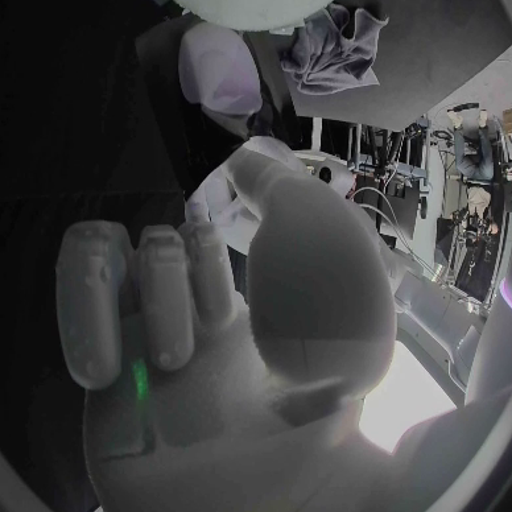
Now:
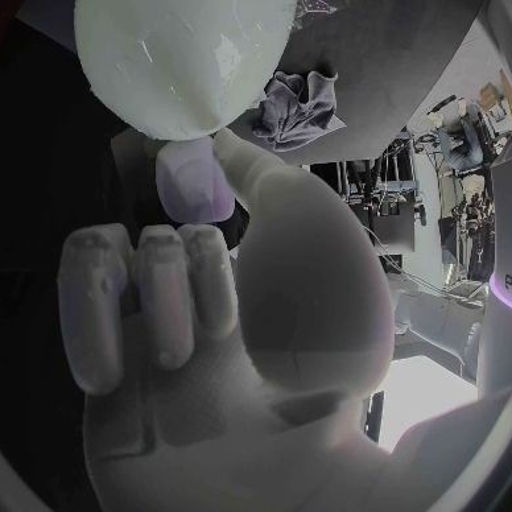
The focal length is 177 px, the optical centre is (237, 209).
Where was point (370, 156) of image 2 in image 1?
[390, 126]
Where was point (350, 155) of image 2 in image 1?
[371, 119]
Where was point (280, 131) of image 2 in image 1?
[309, 69]
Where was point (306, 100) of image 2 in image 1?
[350, 36]
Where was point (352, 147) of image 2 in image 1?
[378, 110]
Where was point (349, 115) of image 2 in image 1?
[385, 72]
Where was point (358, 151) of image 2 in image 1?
[380, 117]
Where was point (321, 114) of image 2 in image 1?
[358, 61]
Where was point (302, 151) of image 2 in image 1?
[327, 99]
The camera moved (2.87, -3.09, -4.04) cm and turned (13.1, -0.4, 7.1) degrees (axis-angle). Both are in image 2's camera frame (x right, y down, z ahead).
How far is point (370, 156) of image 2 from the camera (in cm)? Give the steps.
Match in image 1: (390, 126)
Lens distortion: too large to triangulate
Estimated depth ≈ 53.2 cm
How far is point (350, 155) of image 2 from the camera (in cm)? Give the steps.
Match in image 1: (371, 119)
Lens distortion: too large to triangulate
Estimated depth ≈ 54.4 cm
